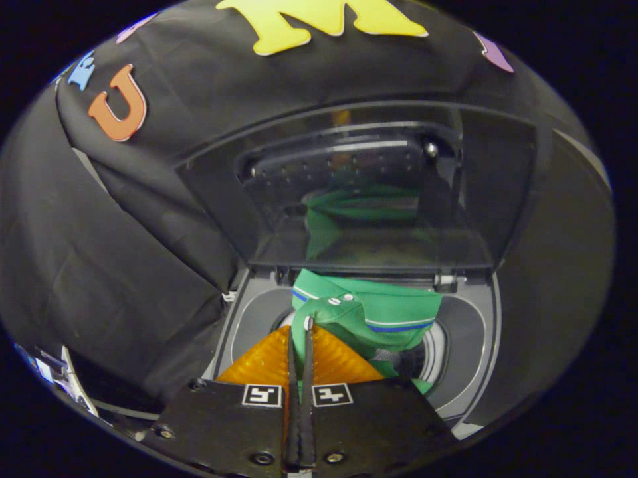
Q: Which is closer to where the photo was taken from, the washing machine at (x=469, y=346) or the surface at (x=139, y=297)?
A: The washing machine at (x=469, y=346), I think.
